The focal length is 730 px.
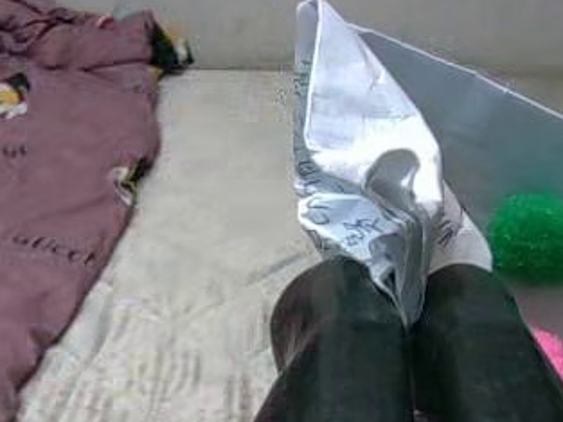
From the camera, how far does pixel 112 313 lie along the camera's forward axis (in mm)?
731

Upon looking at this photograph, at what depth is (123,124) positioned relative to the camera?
1057mm

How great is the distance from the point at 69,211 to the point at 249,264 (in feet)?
0.741

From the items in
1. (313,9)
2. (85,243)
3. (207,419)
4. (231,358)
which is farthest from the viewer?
(85,243)

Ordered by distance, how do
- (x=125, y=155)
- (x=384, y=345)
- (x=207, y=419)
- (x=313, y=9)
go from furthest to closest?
1. (x=125, y=155)
2. (x=207, y=419)
3. (x=313, y=9)
4. (x=384, y=345)

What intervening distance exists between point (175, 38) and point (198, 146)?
36.8 cm

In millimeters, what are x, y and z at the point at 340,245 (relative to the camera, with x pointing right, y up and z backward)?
(8, -4, -92)

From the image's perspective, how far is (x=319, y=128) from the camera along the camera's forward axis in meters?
0.101

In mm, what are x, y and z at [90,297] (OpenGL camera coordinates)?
(-192, -88, -756)

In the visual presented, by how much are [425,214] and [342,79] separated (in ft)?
0.083

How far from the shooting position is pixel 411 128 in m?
0.102

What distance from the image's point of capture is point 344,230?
9.4cm

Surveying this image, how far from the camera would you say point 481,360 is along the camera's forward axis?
70mm

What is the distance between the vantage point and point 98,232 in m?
0.841

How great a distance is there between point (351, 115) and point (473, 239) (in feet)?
0.081

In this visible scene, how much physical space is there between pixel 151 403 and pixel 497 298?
22.61 inches

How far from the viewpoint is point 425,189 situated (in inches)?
3.69

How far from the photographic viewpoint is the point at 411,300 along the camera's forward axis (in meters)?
0.085

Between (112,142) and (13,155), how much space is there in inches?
4.88

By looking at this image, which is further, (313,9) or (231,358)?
(231,358)

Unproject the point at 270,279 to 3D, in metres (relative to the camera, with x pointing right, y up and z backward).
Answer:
(-0.011, -0.073, -0.779)

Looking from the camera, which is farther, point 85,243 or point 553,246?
point 85,243

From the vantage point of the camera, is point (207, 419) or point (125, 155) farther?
point (125, 155)
